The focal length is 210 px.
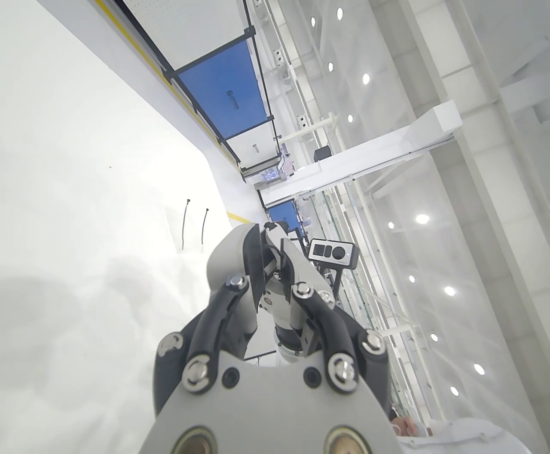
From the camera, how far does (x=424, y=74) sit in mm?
2256

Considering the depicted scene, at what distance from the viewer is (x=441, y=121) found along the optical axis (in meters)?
1.981

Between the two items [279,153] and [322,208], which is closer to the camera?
[279,153]

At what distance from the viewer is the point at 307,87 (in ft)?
14.833

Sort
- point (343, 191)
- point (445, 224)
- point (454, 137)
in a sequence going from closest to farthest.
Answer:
point (454, 137) < point (445, 224) < point (343, 191)

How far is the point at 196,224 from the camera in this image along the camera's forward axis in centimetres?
49.9

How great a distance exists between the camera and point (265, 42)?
378.5 cm

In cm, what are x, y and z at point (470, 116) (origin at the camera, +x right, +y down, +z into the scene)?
(212.6, -126.9, 196.0)

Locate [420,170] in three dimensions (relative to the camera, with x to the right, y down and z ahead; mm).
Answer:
(2238, -979, 2899)

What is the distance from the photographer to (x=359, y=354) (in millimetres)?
69

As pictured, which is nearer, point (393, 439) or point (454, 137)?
point (393, 439)

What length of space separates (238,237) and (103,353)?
0.204m

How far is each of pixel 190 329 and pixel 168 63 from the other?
93.07 inches

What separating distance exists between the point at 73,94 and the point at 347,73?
184.76 inches

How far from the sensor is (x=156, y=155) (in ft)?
1.351

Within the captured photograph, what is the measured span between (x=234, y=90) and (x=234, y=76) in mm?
154

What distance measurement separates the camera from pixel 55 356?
15.2 centimetres

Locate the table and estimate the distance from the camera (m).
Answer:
(87, 150), 0.250 m
